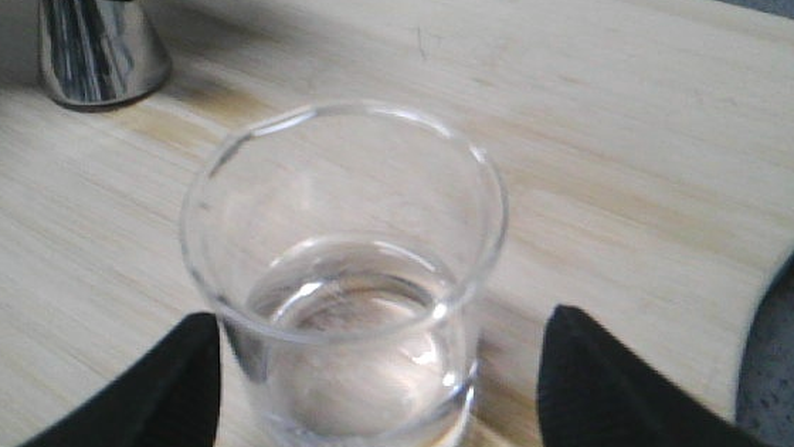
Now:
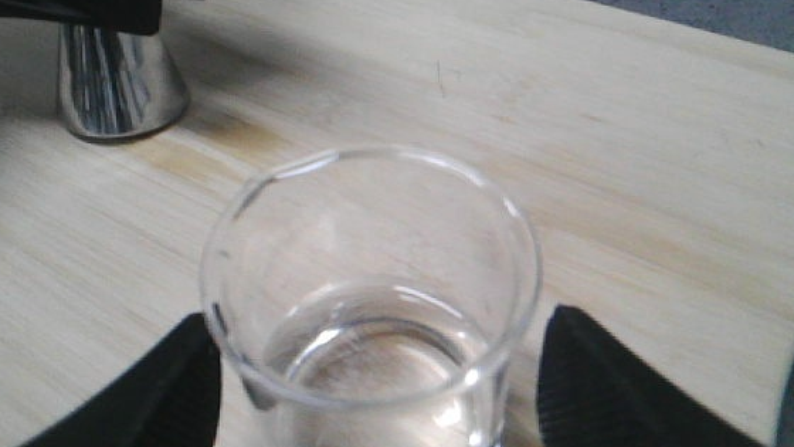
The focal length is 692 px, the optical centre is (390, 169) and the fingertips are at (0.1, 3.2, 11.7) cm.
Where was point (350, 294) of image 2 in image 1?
[329, 249]
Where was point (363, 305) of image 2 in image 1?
[344, 260]
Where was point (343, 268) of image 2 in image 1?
[322, 225]
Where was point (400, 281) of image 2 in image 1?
[377, 236]
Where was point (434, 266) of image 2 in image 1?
[413, 223]
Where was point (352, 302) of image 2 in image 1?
[331, 257]
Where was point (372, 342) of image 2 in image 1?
[355, 296]
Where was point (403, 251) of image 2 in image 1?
[379, 208]
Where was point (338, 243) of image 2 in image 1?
[316, 200]
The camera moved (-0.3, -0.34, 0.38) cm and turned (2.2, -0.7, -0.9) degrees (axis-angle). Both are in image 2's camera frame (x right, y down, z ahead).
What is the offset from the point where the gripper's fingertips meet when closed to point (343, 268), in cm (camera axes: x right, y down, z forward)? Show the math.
Match in image 1: (322, 225)
Lens distortion: small
Without the rotation = (322, 225) rotated by (-2.2, 0.7, 0.9) degrees = (329, 251)
Parallax in y = 251 - 268 = -17 px
Pixels from centre = 251 - 169 = 82 px
Depth = (focal length * move down - pixels from centre * move ahead) / parallax = (692 * (-0.34) - 82 * 0.38) / (-17) = (-235.28 - 31.16) / (-17) = -266.44 / (-17) = 15.7 cm
Right of the camera = (x - centre x) * depth / focal length = (343 - 390) * 15.7 / 692 = -1.1 cm
Down from the camera = (y - centre y) * depth / focal length = (268 - 169) * 15.7 / 692 = 2.2 cm
Offset = (right, down, depth) - fingertips = (-1.1, 2.2, 15.7) - (0.1, 3.2, 11.7) = (-1.2, -1.0, 4.0) cm
Between the fingers? no
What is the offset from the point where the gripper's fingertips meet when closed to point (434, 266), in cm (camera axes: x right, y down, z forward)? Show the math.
Match in image 1: (413, 223)
Lens distortion: small
Without the rotation = (413, 223) rotated by (-2.2, 0.7, 0.9) degrees = (421, 250)
Parallax in y = 250 - 266 = -16 px
Pixels from centre = 250 - 169 = 81 px
Depth = (focal length * move down - pixels from centre * move ahead) / parallax = (692 * (-0.34) - 81 * 0.38) / (-16) = (-235.28 - 30.78) / (-16) = -266.06 / (-16) = 16.6 cm
Right of the camera = (x - centre x) * depth / focal length = (434 - 390) * 16.6 / 692 = 1.1 cm
Down from the camera = (y - centre y) * depth / focal length = (266 - 169) * 16.6 / 692 = 2.3 cm
Offset = (right, down, depth) - fingertips = (1.1, 2.3, 16.6) - (0.1, 3.2, 11.7) = (1.0, -0.9, 4.9) cm
Between the fingers? no
